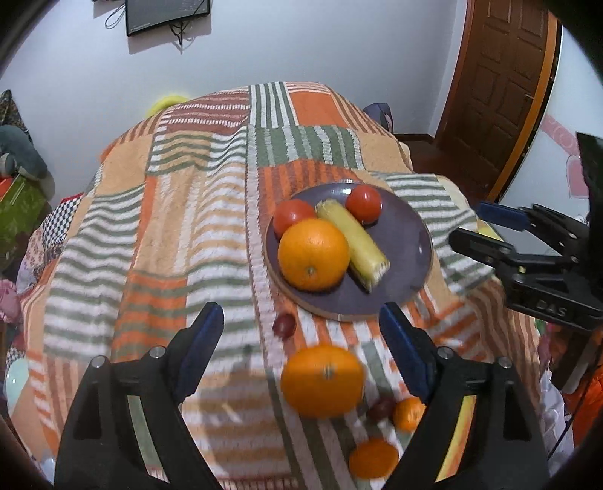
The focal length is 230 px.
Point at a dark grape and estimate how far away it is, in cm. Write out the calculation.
Location: (285, 325)
Edges: (274, 321), (295, 331)
Size in pixels = √((295 − 274)² + (331 − 321)²) = 23 px
Physical size ≈ 2.1 cm
Depth = focal length × physical size / size in pixels = 230 × 2.1 / 23 = 21.0 cm
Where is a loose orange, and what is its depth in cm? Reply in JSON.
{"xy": [322, 380], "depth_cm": 13.8}
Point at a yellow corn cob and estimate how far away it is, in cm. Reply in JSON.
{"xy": [352, 243], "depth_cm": 23.0}
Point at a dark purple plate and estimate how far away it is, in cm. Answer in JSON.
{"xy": [407, 241], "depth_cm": 26.1}
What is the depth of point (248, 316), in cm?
20.7
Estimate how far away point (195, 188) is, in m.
0.325
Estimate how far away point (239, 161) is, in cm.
34.2
